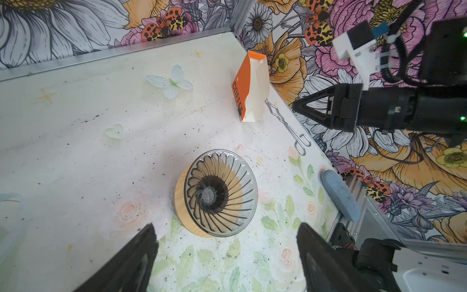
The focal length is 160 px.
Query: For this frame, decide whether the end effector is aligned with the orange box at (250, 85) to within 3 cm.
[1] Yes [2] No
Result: [2]
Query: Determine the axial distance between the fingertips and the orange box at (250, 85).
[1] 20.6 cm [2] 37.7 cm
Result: [2]
